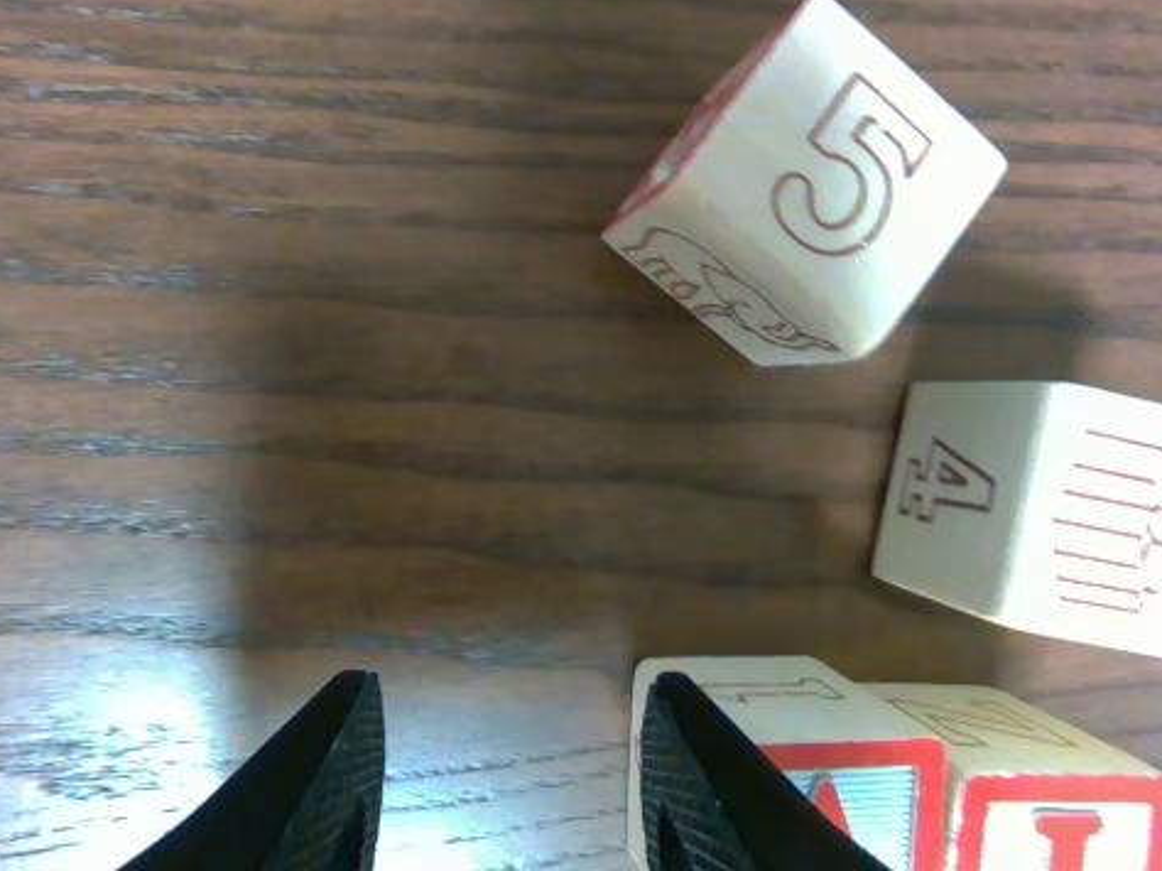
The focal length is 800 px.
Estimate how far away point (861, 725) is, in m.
0.10
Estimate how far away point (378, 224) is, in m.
0.11
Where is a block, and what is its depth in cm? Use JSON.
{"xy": [1065, 487], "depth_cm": 9.3}
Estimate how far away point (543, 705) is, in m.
0.12
